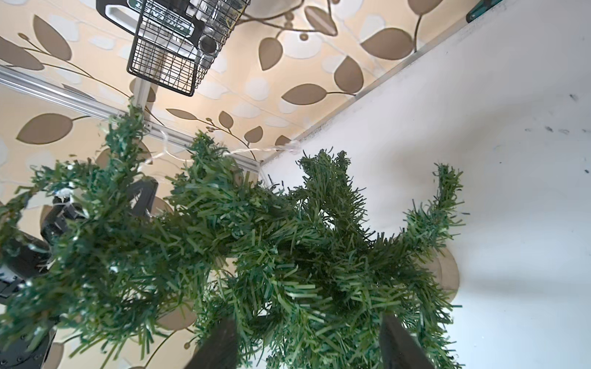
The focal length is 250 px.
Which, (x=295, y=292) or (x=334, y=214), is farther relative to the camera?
(x=334, y=214)

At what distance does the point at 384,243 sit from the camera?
22.1 centimetres

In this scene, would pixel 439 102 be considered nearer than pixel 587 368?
No

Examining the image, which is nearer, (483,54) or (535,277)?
(535,277)

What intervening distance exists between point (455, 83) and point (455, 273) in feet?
0.913

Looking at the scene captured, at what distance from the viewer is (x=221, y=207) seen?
6.42 inches

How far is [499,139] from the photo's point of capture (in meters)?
0.325

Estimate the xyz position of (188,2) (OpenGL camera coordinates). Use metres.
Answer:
(-0.120, 0.193, -0.289)

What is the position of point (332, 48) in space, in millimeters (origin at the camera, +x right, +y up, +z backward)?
(76, 258, -510)

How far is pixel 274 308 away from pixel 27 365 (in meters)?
0.378

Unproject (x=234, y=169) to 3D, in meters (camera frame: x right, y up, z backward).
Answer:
(-0.040, 0.009, -0.164)

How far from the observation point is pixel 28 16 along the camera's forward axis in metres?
0.504

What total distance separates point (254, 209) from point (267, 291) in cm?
5.9

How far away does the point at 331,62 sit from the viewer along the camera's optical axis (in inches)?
21.18

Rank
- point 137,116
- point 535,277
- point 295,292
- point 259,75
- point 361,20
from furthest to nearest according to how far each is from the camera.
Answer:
point 259,75, point 361,20, point 535,277, point 295,292, point 137,116

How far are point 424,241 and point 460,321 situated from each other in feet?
0.629

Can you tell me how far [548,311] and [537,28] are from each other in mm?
332

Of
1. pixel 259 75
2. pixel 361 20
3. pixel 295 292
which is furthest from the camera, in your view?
pixel 259 75

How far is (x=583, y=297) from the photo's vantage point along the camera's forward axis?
0.230 metres

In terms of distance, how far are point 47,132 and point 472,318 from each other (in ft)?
3.265

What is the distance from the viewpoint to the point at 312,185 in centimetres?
25.4

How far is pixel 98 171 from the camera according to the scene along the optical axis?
14.1 cm

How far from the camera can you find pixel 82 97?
2.294 feet
